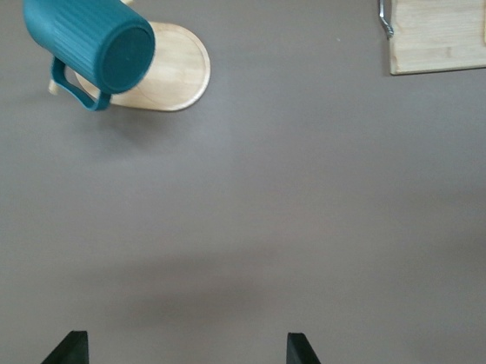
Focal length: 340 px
**My fingers vs the handle at column 57, row 71: how far apart, left to right?
A: left by 17.2 centimeters
B: right by 17.2 centimeters**
A

**My fingers vs the cup: how far apart, left to right?
A: right by 9.3 centimeters
B: left by 9.3 centimeters**
B

**Am I supposed to move up or down in my camera frame to point at the cup?
A: up
B: down**
A

**The cup: how far in front of the fingers, along the direction the hand points?
A: 16.3 centimeters
B: 26.6 centimeters**
A

**Depth to the handle at column 57, row 71, please.
A: 39.8 centimeters
B: 22.8 centimeters**
A

**Where does the handle at column 57, row 71 lie vertically with respect to the gripper's line of approach, according to the wrist camera?
A: up by 20.8 centimeters
B: down by 20.8 centimeters**
A

